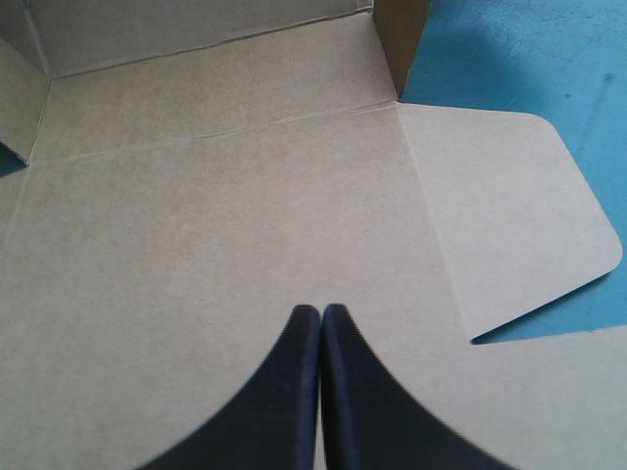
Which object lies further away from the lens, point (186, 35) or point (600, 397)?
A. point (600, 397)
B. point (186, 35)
B. point (186, 35)
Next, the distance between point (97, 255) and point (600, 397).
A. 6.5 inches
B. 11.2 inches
B. 11.2 inches
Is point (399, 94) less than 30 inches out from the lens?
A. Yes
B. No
A. Yes
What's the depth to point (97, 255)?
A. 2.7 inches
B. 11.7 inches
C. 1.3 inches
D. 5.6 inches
B. 11.7 inches
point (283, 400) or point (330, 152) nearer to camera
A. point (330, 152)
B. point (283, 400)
B. point (283, 400)
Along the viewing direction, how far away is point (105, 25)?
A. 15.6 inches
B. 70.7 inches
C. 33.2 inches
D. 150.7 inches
A. 15.6 inches
